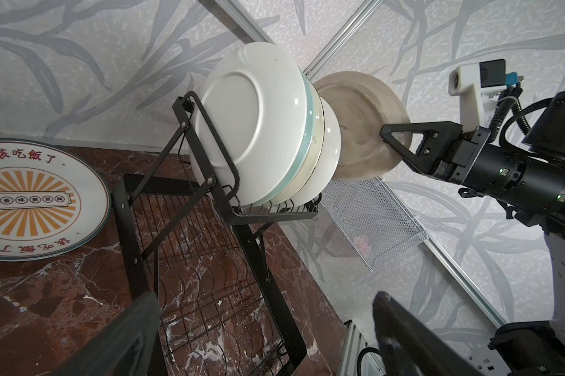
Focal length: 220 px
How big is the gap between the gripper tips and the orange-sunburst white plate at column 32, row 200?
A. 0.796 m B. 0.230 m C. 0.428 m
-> C. 0.428 m
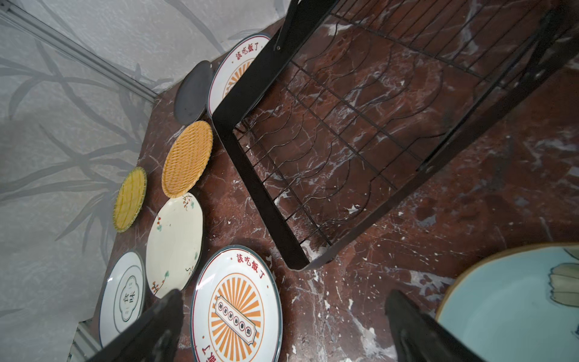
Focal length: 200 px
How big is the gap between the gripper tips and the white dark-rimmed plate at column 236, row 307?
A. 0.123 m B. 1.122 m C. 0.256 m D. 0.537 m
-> C. 0.256 m
